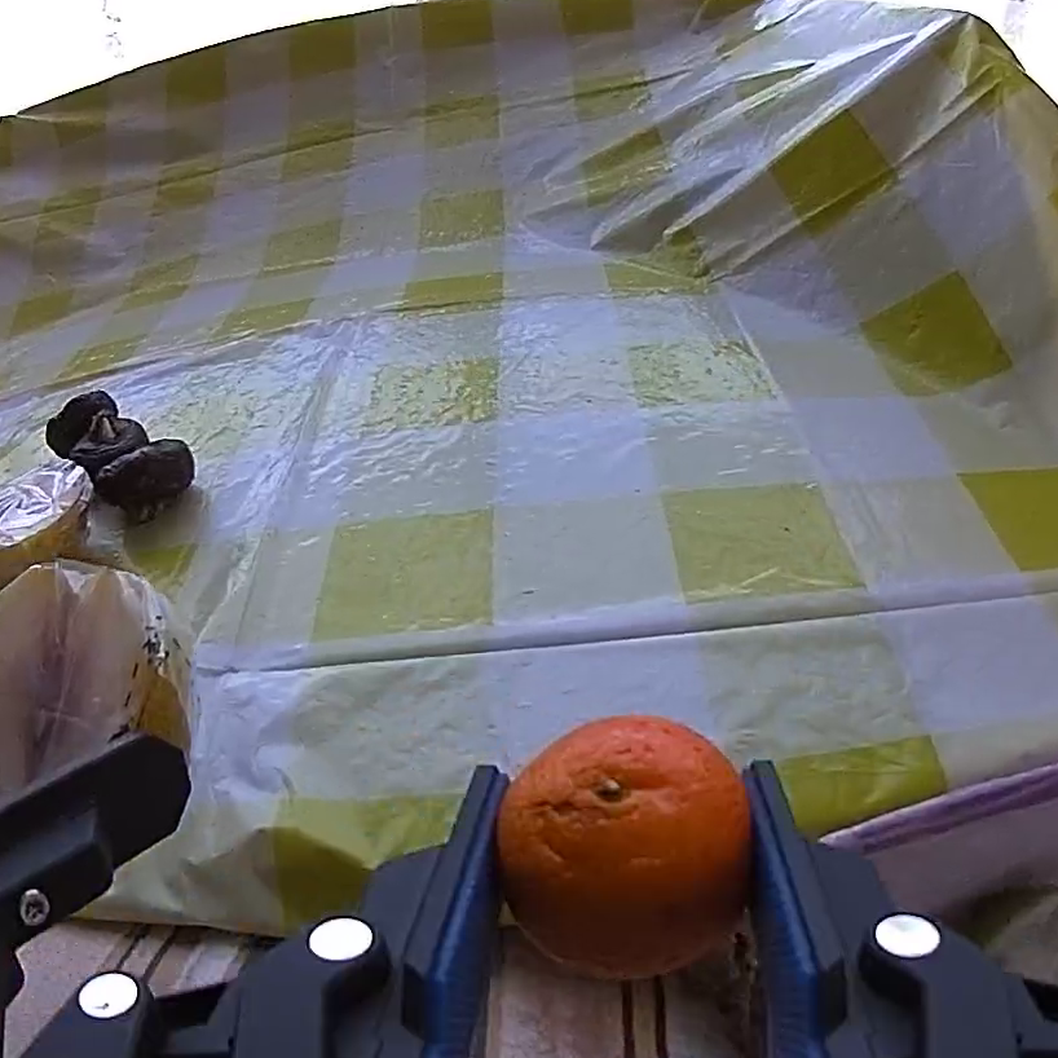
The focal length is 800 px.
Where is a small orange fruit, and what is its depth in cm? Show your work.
Pixel: (627, 825)
Endpoints: (498, 847), (749, 847)
Size in pixels = 749 - 498 = 251 px
Physical size ≈ 3.3 cm
Distance from the camera = focal length × physical size / size in pixels = 800 × 3.3 / 251 = 10.5 cm
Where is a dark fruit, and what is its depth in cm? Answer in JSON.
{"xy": [153, 475], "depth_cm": 26.3}
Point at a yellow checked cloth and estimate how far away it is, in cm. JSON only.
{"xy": [735, 364], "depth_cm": 34.2}
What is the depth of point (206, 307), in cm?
43.3
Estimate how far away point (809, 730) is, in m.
0.205
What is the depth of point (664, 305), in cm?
38.7
